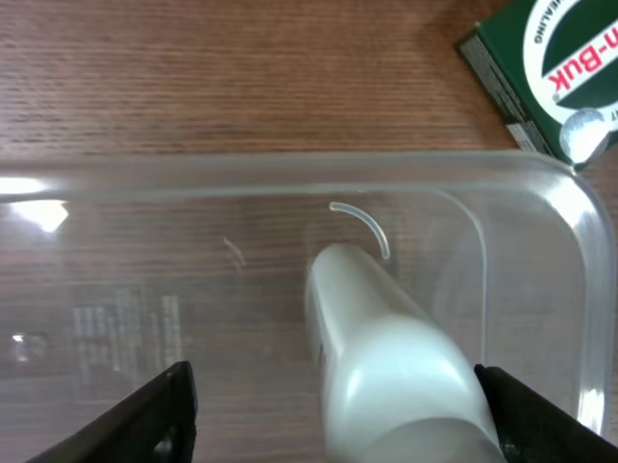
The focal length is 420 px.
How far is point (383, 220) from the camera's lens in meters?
0.165

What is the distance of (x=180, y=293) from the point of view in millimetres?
167

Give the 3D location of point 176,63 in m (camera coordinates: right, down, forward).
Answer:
(-0.047, -0.061, 0.155)

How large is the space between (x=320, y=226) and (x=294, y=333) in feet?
0.146

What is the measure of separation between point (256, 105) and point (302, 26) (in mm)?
33

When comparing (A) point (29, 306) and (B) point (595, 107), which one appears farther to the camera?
(A) point (29, 306)

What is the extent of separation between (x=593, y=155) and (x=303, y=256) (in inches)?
4.36

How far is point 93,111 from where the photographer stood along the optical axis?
15.7 cm

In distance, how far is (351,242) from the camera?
167 mm

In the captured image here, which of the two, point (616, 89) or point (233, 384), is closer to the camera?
point (616, 89)

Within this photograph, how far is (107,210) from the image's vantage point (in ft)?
0.531

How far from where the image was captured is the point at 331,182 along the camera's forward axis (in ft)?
0.533

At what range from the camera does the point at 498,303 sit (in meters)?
0.170

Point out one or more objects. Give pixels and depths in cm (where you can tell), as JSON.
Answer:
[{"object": "green box", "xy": [590, 68], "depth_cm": 13.3}, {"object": "white bottle", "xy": [375, 333]}]

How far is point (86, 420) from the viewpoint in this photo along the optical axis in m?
0.174

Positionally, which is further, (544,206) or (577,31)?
(544,206)

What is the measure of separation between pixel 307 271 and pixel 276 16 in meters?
0.095

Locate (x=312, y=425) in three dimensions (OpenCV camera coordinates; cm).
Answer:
(0.2, 8.1, 17.7)
